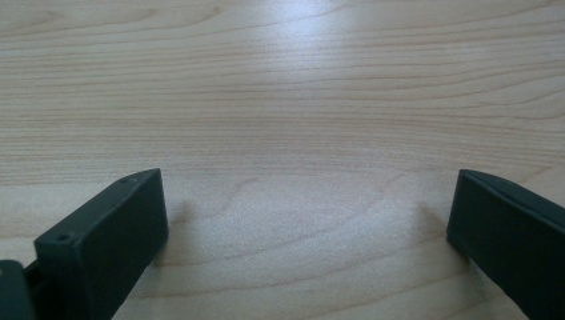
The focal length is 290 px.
In this photo, of the spot at <375, 251> and the spot at <552, 88>, the more distant one is the spot at <552, 88>.
From the lens, the spot at <208, 275> is about 4 inches away.
The camera sees the spot at <393, 243> at a depth of 4 inches.
Measured in 3D, the distance from the spot at <272, 292> to the spot at <552, 88> is 6 inches.
Seen from the camera, the spot at <272, 292> lies at a depth of 3 inches.
Of the spot at <76, 184> and the spot at <535, 212>, the shallower in depth is the spot at <535, 212>.
